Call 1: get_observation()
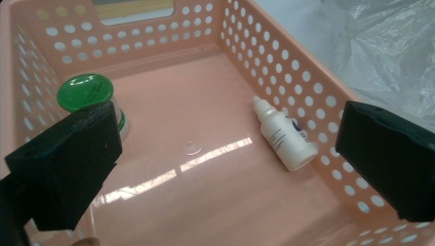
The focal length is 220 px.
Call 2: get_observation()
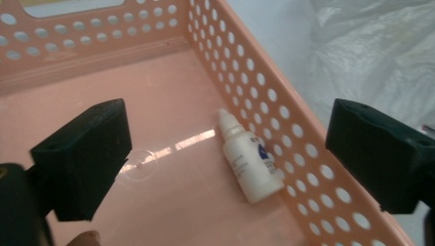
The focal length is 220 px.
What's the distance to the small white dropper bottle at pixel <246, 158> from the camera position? 6.7 inches
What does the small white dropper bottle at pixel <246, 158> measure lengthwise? 3.3 inches
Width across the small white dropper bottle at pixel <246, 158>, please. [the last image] 1.2 inches
